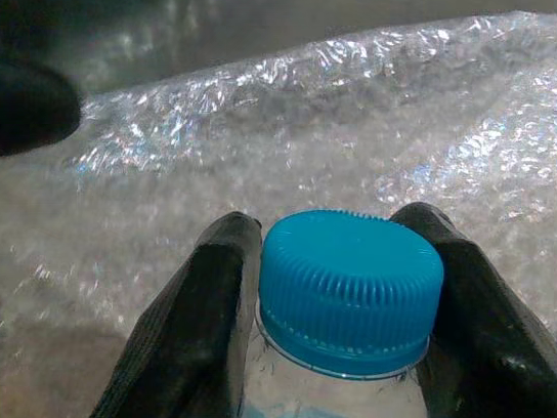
Query: how far away is pixel x=421, y=377 from the camera in this shot
Answer in meters.
Result: 0.074
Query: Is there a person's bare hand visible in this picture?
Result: No, there isn't a bare hand in view.
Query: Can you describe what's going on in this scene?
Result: Two black gripper fingers are on either side of a clear bottle with a ridged blue cap. Behind it is a crinkled, shiny sheet of clear plastic that catches the light. Another dark, rounded shape pokes in at the upper left, and the area along the top is a dull dark grey.
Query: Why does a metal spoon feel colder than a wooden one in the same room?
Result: Metal conducts heat away from your skin faster than wood does.
Query: Please tell me the depth of pixel x=311, y=312 as seen from the camera. Answer in meters.
Result: 0.065
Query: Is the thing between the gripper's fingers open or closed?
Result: Closed, with its cap on
Query: Is the separation between pixel x=240, y=392 and the camera under 0.099m?
Result: Yes.
Query: For this image, determine the depth of pixel x=411, y=237. Answer in meters.
Result: 0.075
